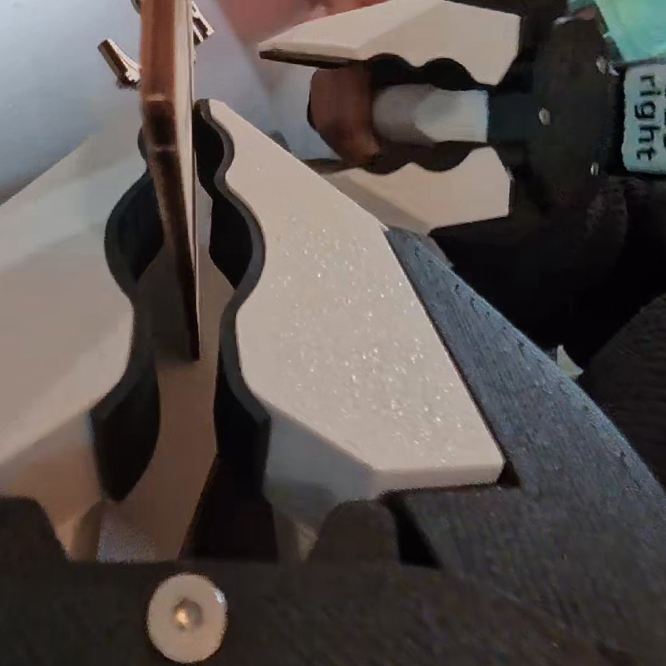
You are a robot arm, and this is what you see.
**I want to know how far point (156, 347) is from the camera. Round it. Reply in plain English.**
I'd say 0.20 m.

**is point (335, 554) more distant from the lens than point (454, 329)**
no

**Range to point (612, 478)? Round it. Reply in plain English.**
Looks like 0.08 m.

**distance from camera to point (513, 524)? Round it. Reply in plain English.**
About 0.07 m from the camera.

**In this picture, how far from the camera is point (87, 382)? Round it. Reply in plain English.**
About 0.07 m.

